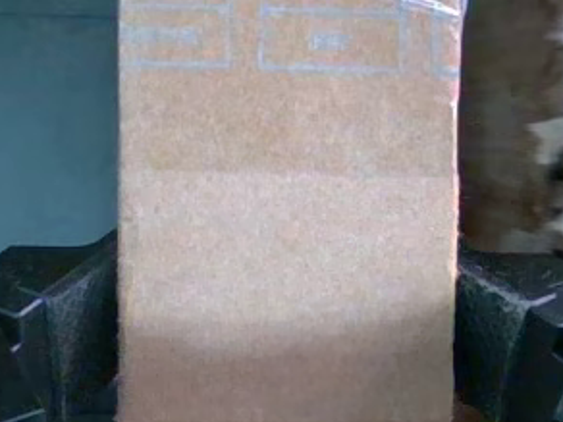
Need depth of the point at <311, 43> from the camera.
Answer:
12.4 cm
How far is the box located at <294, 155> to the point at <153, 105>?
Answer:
2.2 cm
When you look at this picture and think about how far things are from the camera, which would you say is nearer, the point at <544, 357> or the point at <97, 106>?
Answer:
the point at <544, 357>
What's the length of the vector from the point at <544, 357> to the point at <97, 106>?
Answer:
27.7 cm
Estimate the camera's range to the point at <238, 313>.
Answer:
12.8 cm
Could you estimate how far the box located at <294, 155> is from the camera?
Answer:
12.6 cm
